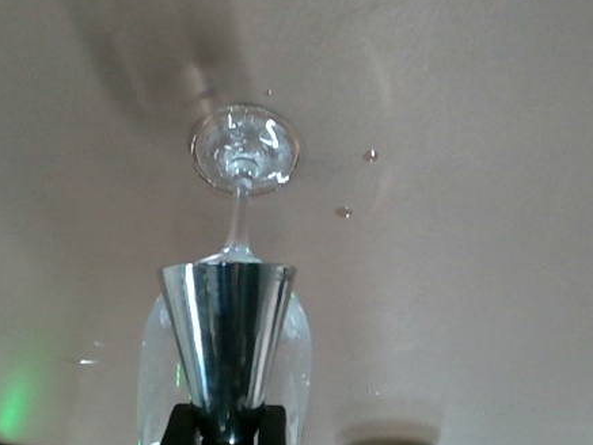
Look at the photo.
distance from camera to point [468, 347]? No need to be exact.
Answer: 51 cm
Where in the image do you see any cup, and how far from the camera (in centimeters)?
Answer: [227, 326], 13 cm
